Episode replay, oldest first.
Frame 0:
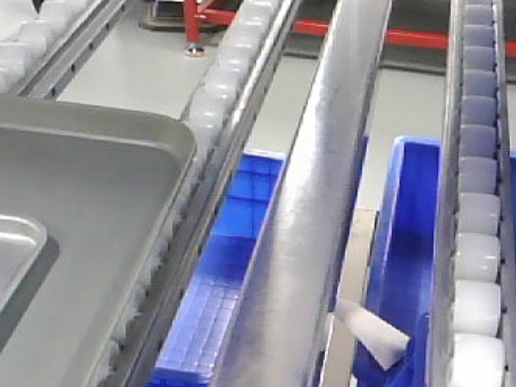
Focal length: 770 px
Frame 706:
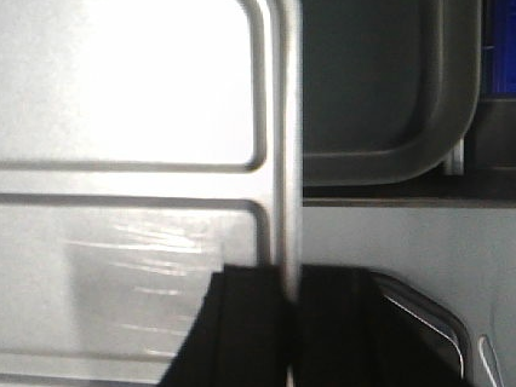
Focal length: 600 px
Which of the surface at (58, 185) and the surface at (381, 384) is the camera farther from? the surface at (58, 185)
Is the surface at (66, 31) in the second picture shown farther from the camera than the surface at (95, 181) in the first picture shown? no
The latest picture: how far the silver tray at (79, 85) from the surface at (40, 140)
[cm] about 1.6 cm
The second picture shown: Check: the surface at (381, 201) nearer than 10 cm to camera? no
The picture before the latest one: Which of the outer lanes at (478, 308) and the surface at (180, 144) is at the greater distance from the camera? the surface at (180, 144)
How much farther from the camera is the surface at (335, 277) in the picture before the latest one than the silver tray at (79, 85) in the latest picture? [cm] 25.4 cm
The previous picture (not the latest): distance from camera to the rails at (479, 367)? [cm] about 32.7 cm
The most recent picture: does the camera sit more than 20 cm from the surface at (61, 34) no
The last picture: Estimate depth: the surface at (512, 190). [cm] about 23.8 cm
